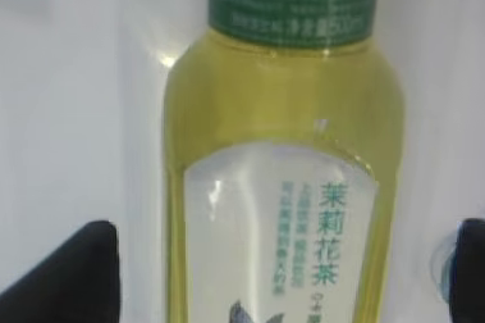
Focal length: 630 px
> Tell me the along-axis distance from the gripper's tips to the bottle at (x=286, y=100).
It's 0.028 m.
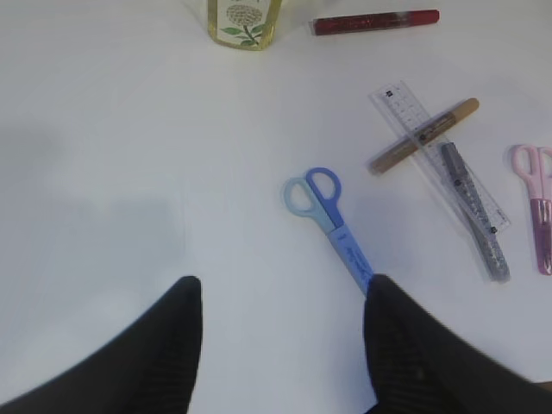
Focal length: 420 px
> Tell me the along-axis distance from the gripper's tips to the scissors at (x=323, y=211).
It's 0.225 m.
